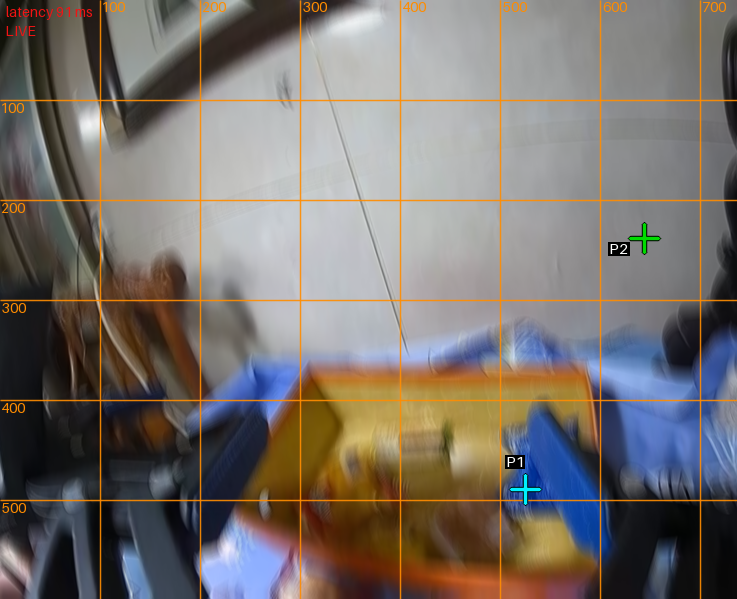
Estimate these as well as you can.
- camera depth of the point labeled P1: 30 cm
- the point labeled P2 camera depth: 34 cm
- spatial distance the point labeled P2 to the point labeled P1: 33 cm
